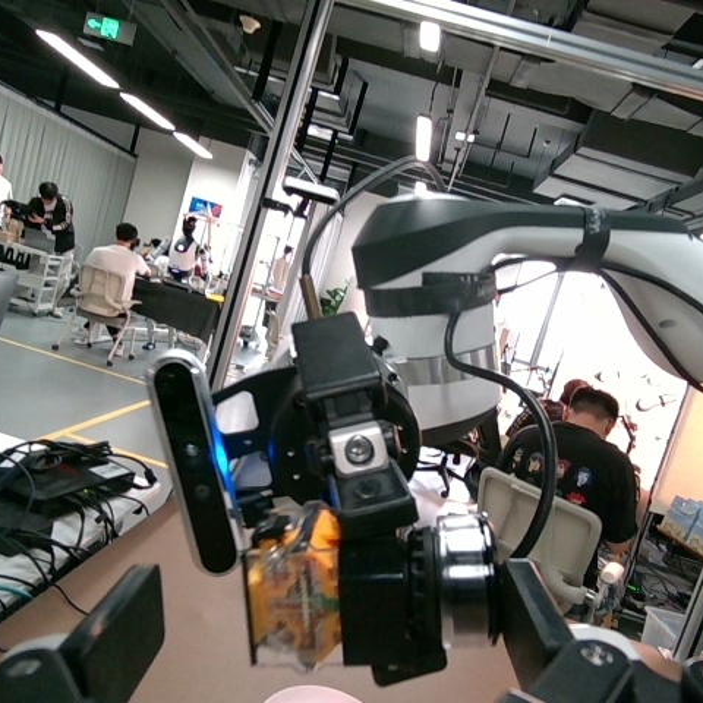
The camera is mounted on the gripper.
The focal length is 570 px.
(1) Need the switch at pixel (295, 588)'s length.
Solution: 4.2 cm
